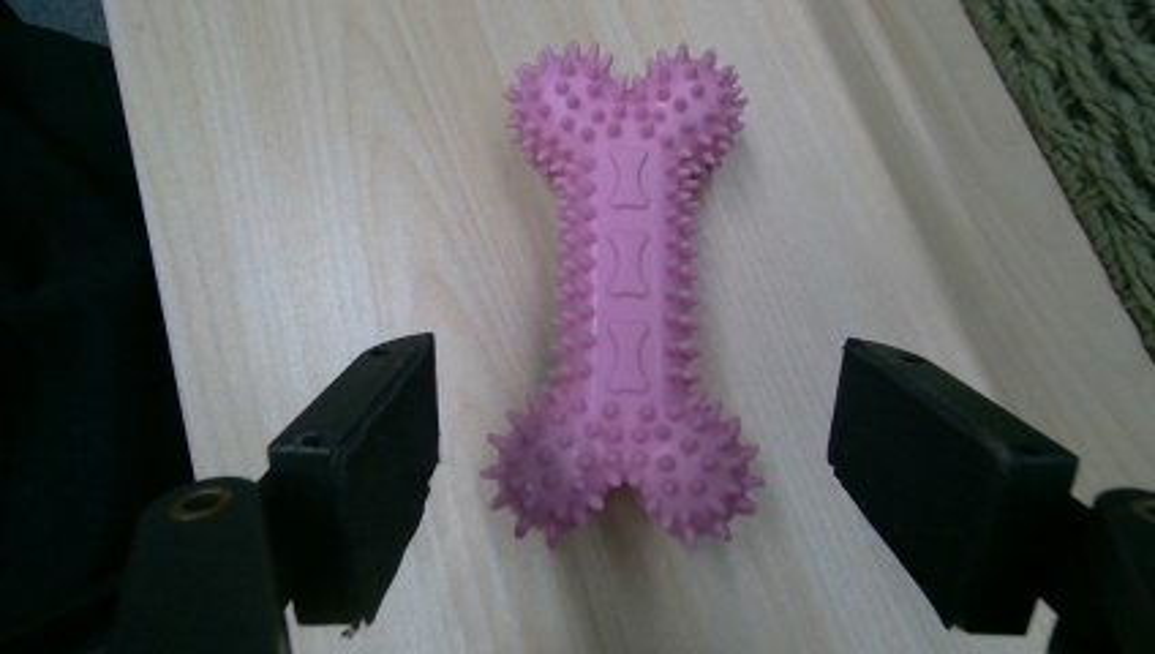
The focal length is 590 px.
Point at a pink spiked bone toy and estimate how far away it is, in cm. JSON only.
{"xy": [622, 140], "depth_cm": 13.9}
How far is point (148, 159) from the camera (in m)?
0.168
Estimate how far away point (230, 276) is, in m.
0.160
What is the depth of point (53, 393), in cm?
20.5
